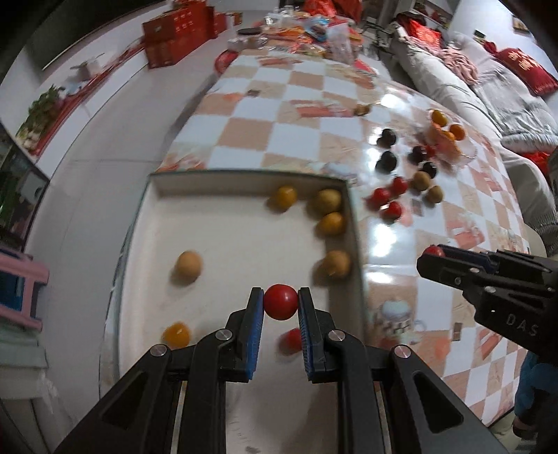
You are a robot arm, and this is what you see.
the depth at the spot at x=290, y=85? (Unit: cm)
32.2 centimeters
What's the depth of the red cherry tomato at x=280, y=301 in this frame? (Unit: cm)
11.2 centimeters
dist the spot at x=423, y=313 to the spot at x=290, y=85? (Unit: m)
0.414 meters
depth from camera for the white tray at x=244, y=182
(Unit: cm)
21.3 centimeters
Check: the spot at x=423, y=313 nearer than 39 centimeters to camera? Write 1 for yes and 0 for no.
1
